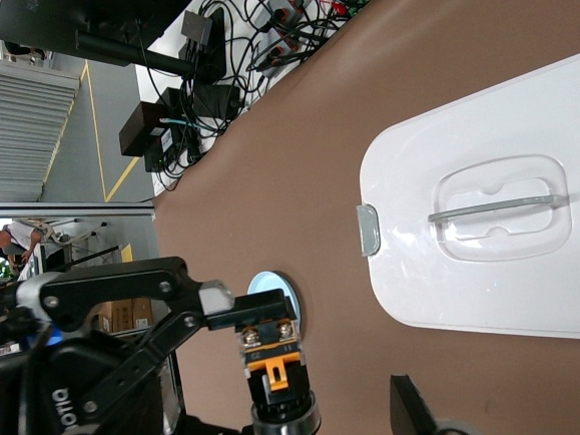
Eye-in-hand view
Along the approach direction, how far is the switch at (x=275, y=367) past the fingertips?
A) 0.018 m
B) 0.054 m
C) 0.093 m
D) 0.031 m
D)
